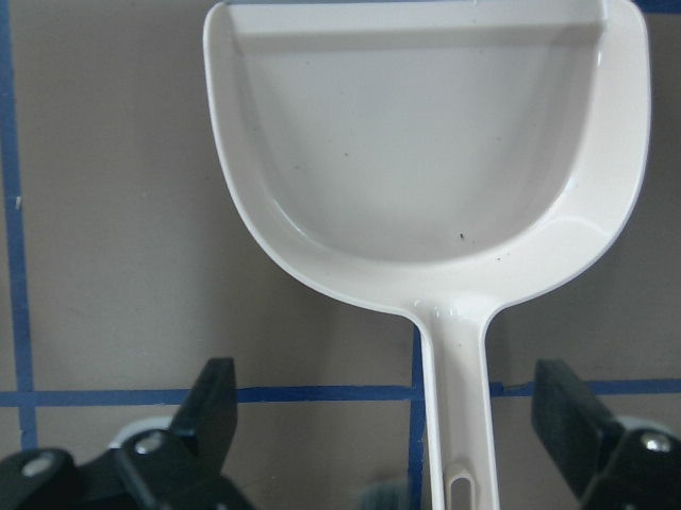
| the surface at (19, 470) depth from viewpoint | 90 millimeters |
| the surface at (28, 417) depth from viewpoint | 293 millimeters |
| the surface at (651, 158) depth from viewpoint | 311 millimeters |
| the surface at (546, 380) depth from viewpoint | 132 millimeters |
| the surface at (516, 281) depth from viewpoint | 268 millimeters |
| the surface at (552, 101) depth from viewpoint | 287 millimeters |
